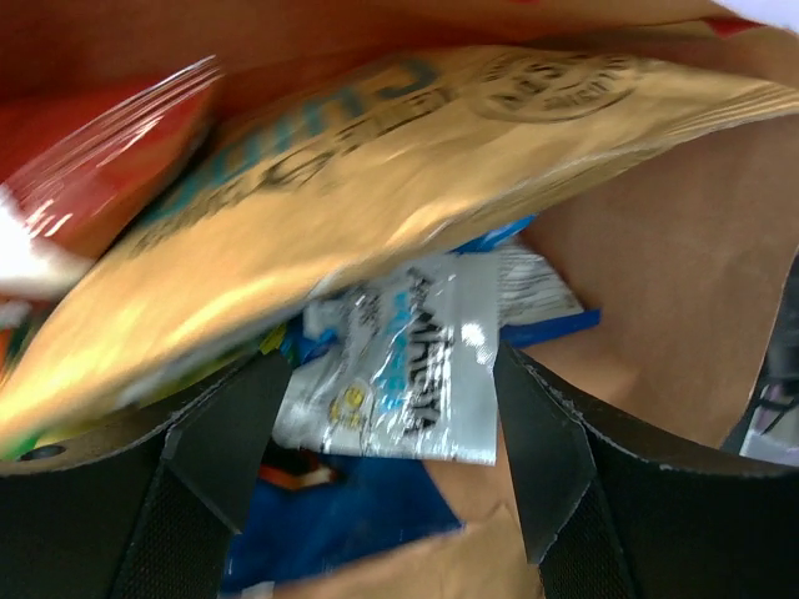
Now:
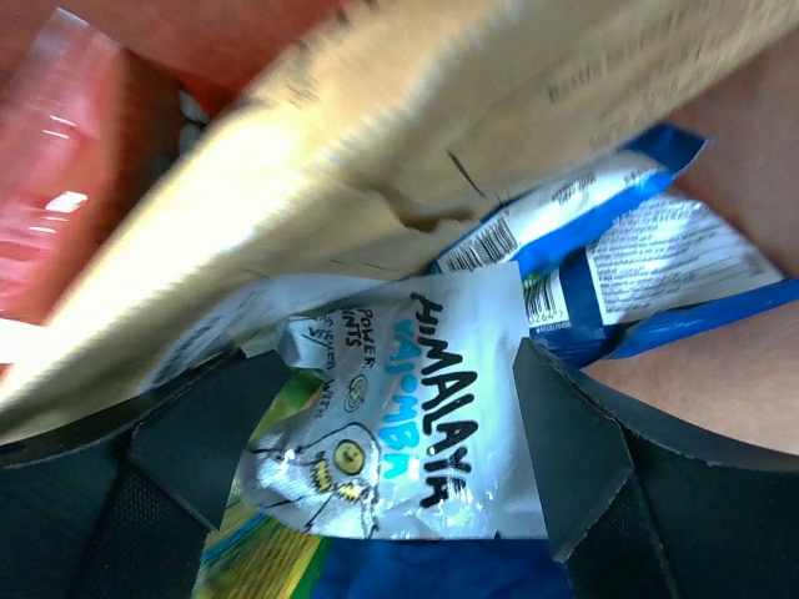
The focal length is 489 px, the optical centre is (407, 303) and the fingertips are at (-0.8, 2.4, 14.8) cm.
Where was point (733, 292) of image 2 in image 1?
[552, 317]
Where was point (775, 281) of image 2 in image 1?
[580, 312]
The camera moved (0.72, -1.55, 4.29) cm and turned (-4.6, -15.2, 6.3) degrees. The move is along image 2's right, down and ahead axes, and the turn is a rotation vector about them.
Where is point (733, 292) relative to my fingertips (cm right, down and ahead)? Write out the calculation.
Same point in image 1: (552, 317)
Lens distortion: too large to triangulate
Depth ≈ 16.9 cm
Right of the camera = (x - centre x) × depth / focal length = (733 - 407) × 16.9 / 489 = 11.3 cm
Down from the camera = (y - centre y) × depth / focal length = (292 - 303) × 16.9 / 489 = -0.4 cm
Offset = (right, down, depth) - fingertips = (11.3, -0.4, 16.9) - (-0.8, 2.4, 14.8) = (12.1, -2.8, 2.1) cm
Is that point where the fingertips would close? no
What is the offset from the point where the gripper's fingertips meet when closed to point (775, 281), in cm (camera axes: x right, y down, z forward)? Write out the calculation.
Same point in image 1: (580, 312)
Lens distortion: too large to triangulate
Depth ≈ 16.5 cm
Right of the camera ≈ 12.6 cm
Down from the camera ≈ -0.8 cm
Offset = (right, down, depth) - fingertips = (12.6, -0.8, 16.5) - (-0.8, 2.4, 14.8) = (13.4, -3.2, 1.7) cm
Is that point where the fingertips would close? no
